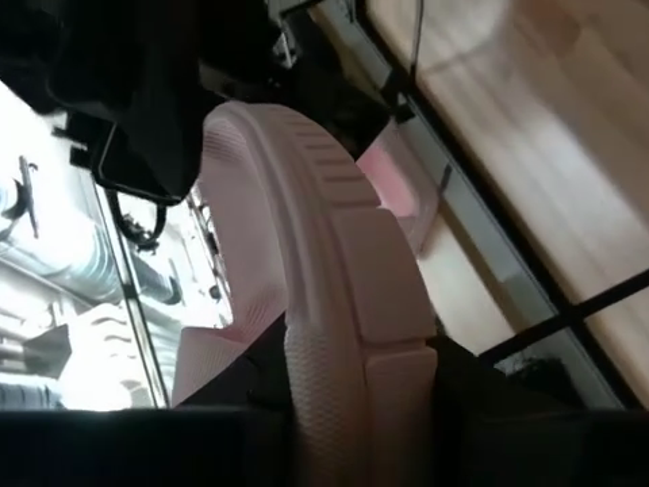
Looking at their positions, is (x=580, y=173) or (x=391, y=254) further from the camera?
(x=580, y=173)

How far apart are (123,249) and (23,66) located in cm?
371.3

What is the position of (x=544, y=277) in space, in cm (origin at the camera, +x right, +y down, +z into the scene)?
(27.5, 4.3, 55.4)

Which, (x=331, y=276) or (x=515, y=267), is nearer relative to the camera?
(x=331, y=276)

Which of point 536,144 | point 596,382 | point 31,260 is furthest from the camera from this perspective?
point 31,260

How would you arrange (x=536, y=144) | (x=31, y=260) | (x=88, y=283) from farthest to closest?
(x=88, y=283) → (x=31, y=260) → (x=536, y=144)

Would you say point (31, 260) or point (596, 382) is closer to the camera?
point (596, 382)

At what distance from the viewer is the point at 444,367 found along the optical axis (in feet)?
0.236

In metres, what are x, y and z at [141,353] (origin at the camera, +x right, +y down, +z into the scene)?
(-1.357, 0.816, 3.192)

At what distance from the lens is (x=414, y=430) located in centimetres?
7.2

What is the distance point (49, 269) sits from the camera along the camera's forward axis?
129.14 inches

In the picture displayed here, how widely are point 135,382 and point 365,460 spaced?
3.538 m

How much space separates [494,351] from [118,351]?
3.403m

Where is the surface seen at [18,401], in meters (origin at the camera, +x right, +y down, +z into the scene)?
(-1.504, 0.774, 2.087)

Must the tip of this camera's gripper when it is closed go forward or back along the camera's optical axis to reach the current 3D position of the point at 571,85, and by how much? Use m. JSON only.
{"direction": "forward", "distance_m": 0.264}

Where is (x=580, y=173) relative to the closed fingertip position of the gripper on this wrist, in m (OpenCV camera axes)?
(0.232, -0.085, 0.304)

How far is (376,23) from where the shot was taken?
28.19 inches

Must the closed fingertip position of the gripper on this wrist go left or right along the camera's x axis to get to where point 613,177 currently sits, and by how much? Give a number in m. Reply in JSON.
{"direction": "right", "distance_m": 0.237}

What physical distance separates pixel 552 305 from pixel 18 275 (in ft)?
11.794

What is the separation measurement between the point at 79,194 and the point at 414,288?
13.982ft

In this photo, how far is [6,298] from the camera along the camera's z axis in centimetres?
288.0

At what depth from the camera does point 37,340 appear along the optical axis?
2.780 metres

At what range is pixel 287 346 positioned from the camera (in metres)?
0.074

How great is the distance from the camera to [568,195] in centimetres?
44.5

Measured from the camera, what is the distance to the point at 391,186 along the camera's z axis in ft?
1.200

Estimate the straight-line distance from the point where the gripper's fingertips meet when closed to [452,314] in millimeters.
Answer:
382
